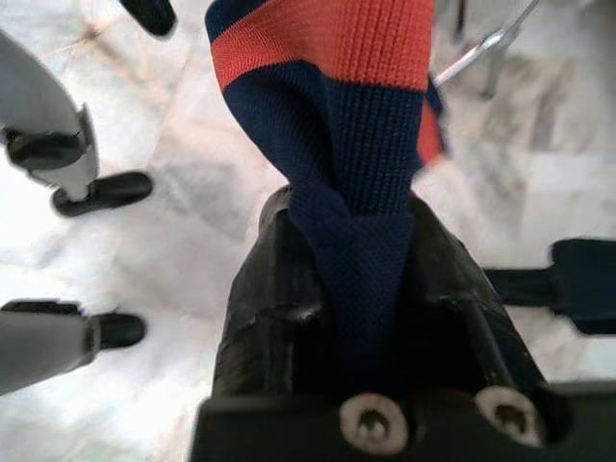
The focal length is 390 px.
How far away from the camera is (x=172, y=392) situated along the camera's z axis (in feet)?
2.444

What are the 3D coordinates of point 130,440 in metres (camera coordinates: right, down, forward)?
(-0.332, 0.402, 0.721)

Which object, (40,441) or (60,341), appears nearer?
(60,341)

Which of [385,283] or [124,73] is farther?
[124,73]

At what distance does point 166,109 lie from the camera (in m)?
0.842

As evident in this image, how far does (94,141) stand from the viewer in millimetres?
511

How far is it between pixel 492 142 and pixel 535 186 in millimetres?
160

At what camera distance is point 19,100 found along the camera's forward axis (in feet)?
1.248

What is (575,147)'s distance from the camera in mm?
1059

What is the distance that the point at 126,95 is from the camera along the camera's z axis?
82.7 centimetres

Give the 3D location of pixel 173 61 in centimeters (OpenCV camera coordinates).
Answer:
(-30.2, -37.1, 87.1)

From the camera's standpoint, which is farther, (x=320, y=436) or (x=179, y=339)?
(x=179, y=339)

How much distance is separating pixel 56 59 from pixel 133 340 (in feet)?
1.990

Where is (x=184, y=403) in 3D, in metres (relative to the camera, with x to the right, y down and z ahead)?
(-0.239, 0.344, 0.746)

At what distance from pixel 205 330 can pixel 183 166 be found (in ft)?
1.132

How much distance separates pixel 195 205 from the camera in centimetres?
81.9

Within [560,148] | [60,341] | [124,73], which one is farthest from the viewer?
[560,148]

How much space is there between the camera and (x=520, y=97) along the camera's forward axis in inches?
41.60

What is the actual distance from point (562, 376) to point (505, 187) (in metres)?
0.480

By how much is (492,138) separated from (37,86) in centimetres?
98.4

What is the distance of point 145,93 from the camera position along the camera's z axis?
83.8 centimetres

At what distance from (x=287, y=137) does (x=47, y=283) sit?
0.819 meters

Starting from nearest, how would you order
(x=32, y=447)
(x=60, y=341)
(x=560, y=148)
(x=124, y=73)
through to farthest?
(x=60, y=341) < (x=32, y=447) < (x=124, y=73) < (x=560, y=148)
